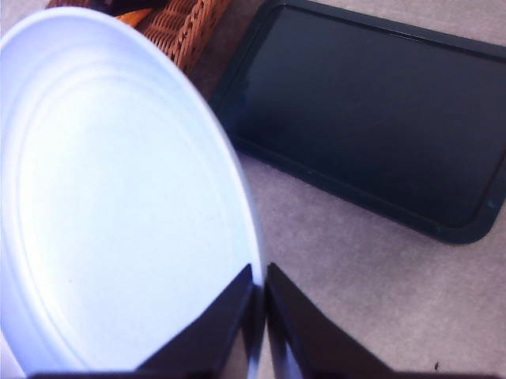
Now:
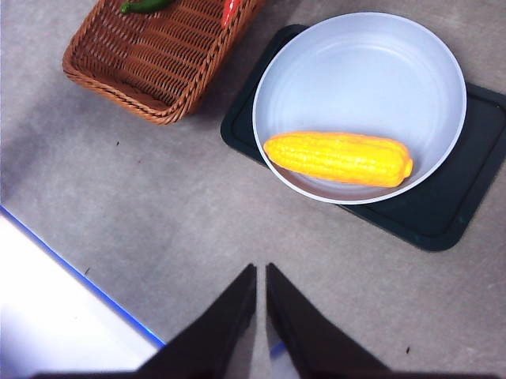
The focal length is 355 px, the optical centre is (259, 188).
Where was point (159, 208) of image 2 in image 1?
hidden
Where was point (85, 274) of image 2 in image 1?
hidden
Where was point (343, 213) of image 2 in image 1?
[347, 206]
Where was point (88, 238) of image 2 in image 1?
hidden
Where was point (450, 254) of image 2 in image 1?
[480, 247]
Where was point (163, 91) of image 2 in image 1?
hidden
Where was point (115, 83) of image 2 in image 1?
hidden
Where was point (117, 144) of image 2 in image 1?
hidden
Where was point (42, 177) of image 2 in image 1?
hidden
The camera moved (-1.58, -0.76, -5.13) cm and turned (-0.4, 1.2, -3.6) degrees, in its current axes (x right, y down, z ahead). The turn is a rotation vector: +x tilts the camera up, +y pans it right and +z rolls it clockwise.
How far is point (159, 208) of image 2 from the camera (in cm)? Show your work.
In image 1: hidden, so can't triangulate
Estimated depth: about 41.1 cm
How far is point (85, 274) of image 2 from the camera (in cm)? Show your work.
In image 1: hidden, so can't triangulate
Estimated depth: about 41.7 cm
